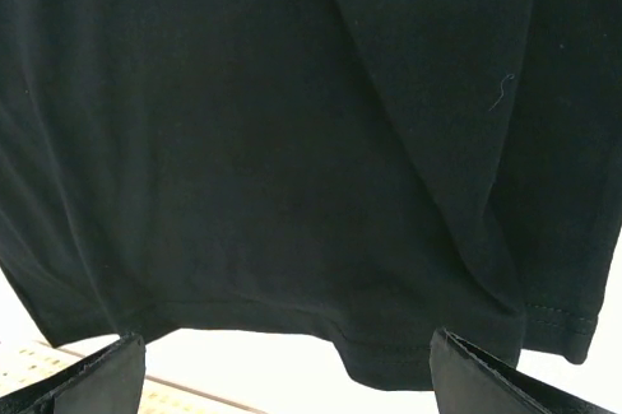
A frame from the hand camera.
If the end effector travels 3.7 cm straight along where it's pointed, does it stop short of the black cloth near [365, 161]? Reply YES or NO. YES
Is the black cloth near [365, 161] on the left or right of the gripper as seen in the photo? right
